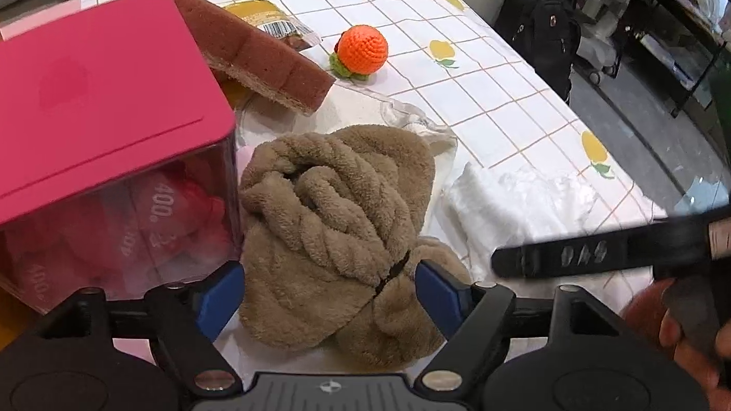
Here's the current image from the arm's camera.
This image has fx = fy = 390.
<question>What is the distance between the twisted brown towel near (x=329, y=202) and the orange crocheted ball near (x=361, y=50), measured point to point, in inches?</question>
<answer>6.8</answer>
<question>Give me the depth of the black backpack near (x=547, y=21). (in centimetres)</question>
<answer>73.2</answer>
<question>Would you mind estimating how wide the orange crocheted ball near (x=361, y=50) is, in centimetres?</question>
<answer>4.3</answer>
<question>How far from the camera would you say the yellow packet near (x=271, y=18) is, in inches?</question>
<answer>11.4</answer>
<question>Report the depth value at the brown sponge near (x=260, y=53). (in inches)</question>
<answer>8.8</answer>
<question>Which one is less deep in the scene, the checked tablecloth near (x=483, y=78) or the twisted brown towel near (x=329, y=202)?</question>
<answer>twisted brown towel</answer>
